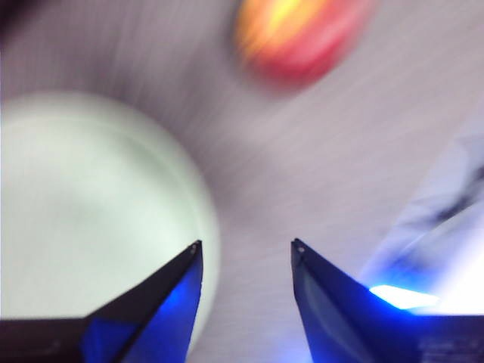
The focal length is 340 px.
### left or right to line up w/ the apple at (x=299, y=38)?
right

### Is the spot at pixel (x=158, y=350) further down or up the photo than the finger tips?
down

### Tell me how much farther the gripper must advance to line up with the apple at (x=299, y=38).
approximately 11.9 cm

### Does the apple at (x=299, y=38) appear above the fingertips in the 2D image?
yes

